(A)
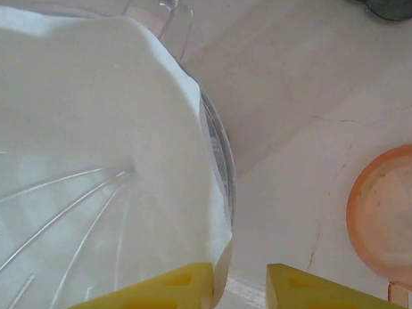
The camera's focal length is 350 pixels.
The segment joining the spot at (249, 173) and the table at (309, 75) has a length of 86 mm.
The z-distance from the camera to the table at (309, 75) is 255 mm.
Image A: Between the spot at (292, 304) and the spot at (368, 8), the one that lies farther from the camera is the spot at (368, 8).
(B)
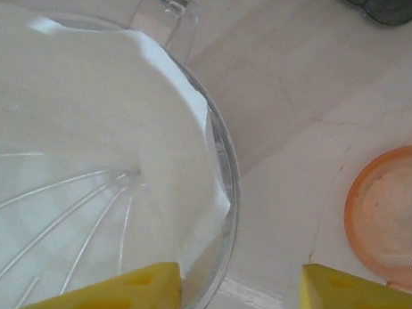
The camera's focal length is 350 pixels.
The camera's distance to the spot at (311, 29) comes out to 255 mm.
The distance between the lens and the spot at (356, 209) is 257 mm.
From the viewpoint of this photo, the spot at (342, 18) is 253 mm away.
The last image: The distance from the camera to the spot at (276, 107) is 262 mm.
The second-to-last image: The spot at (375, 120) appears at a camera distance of 252 mm.
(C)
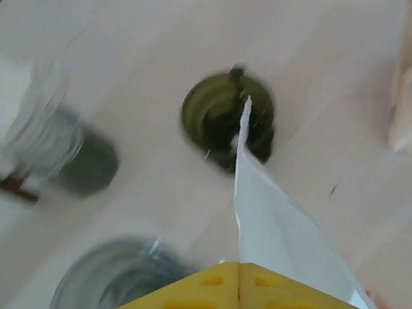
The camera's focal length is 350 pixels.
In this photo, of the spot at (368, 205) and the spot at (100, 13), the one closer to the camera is the spot at (368, 205).
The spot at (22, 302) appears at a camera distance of 453 mm.
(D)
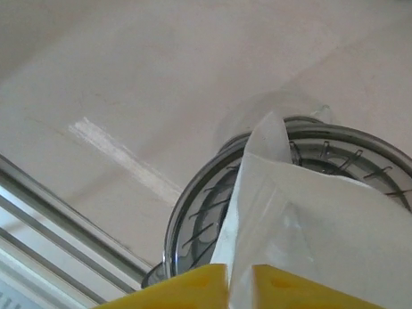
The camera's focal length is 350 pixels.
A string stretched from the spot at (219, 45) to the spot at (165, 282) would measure 244 mm.
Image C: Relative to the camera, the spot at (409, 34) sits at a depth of 334 mm.
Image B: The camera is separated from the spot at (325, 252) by 266 mm.
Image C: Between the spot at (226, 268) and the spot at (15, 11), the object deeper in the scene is the spot at (15, 11).
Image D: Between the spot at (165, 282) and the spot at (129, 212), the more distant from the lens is the spot at (129, 212).
